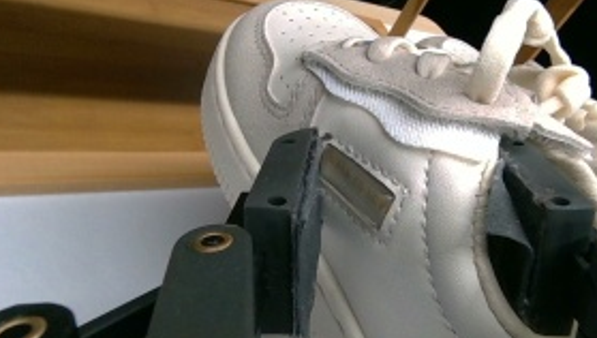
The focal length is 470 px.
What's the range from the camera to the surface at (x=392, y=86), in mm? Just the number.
96
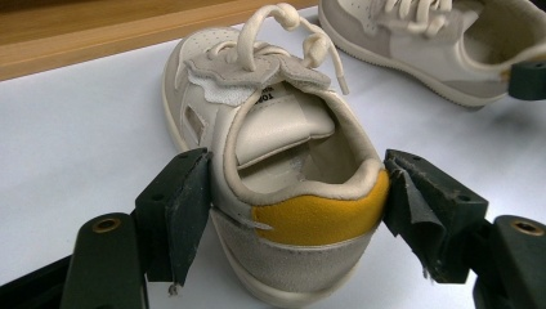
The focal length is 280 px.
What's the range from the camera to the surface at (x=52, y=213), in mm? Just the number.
128
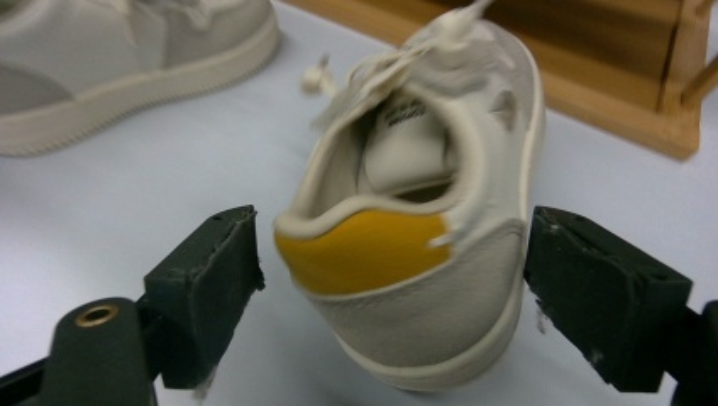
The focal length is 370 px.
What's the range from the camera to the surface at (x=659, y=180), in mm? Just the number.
188
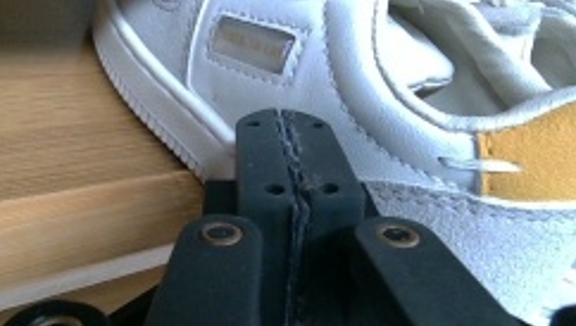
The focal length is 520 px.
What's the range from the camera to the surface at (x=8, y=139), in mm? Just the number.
123
